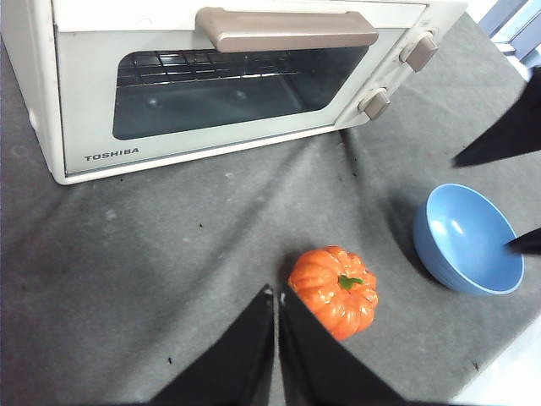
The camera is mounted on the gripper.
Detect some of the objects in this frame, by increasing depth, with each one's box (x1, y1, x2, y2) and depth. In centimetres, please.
1. white toaster oven: [2, 0, 466, 184], 24.9 cm
2. orange pumpkin: [288, 246, 378, 340], 33.4 cm
3. blue bowl: [413, 184, 524, 295], 50.3 cm

